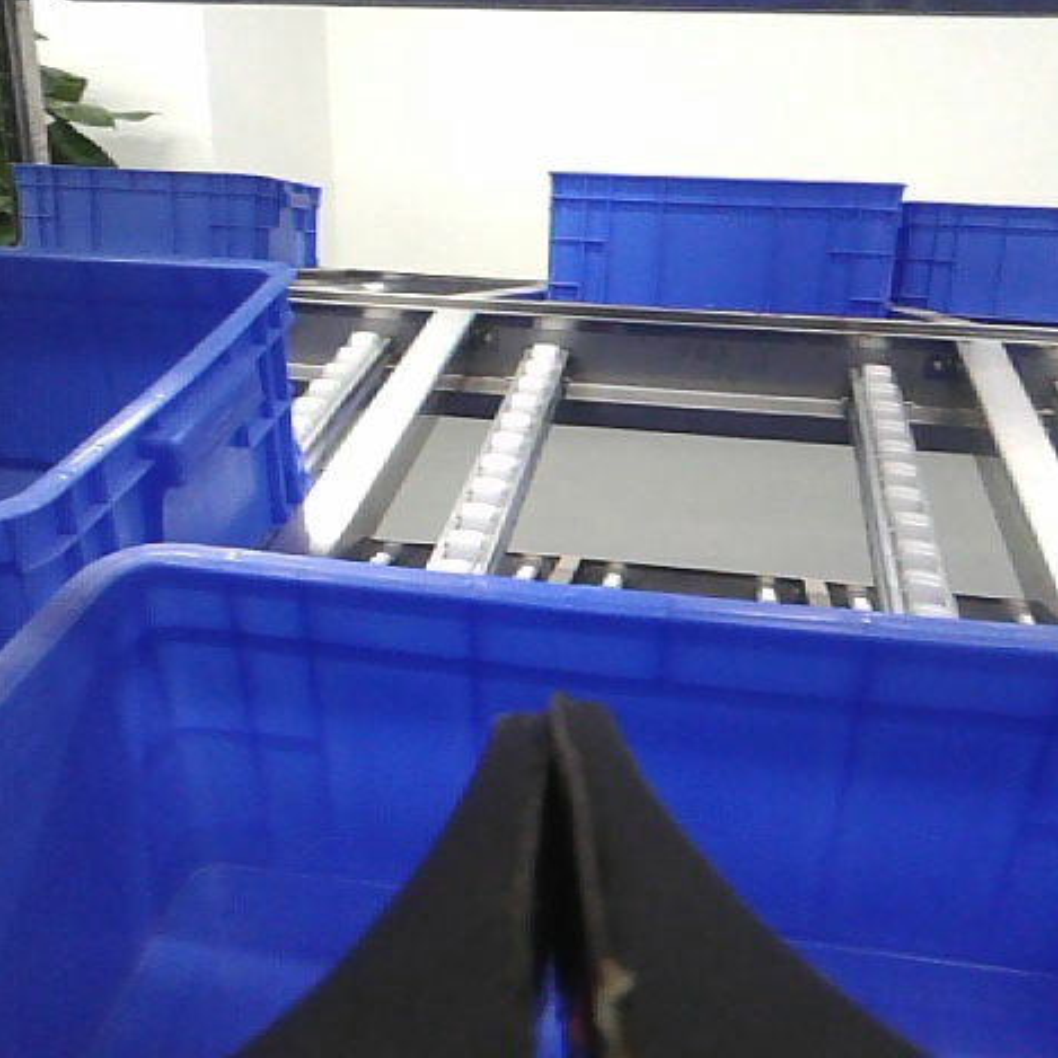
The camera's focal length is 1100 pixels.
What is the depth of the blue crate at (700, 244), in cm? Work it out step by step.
Physical size ≈ 36.6 cm
Opposite edges: (552, 238), (895, 250)
Apparent size = √((895 − 552)² + (250 − 238)²) = 343 px
Depth = focal length × physical size / apparent size = 1100 × 36.6 / 343 = 117.4 cm
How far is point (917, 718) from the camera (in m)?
0.374
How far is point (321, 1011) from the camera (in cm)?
6.6
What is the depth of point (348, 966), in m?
0.072
